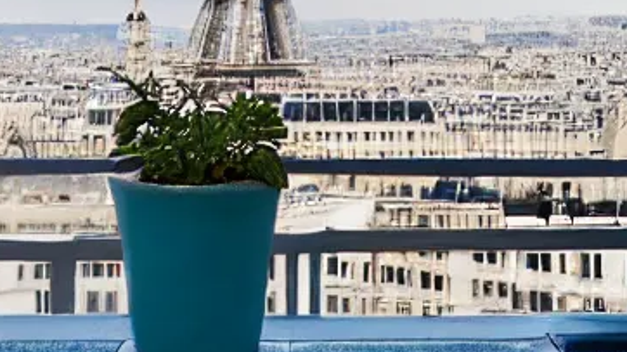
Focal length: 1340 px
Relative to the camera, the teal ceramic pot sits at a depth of 1044 mm.
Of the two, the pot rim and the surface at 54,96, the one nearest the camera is the pot rim.
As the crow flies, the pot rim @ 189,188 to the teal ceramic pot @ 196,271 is 65 mm.
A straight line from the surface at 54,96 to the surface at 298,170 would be 247 mm long.
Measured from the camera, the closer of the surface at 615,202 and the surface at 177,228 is the surface at 177,228.
